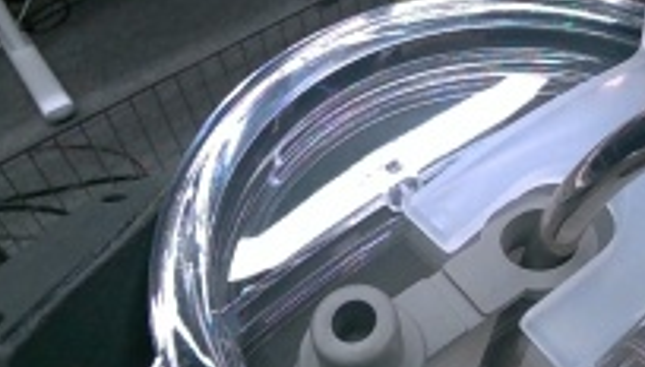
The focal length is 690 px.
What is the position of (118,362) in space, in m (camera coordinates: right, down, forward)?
(-0.021, 0.019, 0.080)

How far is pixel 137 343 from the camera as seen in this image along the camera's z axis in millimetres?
83

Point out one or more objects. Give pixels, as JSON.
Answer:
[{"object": "clear plastic lid", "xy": [535, 264]}]

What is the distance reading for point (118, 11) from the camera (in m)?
2.112

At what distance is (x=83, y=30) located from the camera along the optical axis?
2.061 meters

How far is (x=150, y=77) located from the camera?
183.0 centimetres

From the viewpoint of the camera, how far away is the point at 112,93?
71.29 inches

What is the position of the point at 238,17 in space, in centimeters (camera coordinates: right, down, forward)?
(-22.1, -46.0, 197.3)

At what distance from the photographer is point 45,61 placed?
196.9 cm

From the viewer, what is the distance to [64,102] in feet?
5.757

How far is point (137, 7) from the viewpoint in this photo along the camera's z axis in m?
2.105
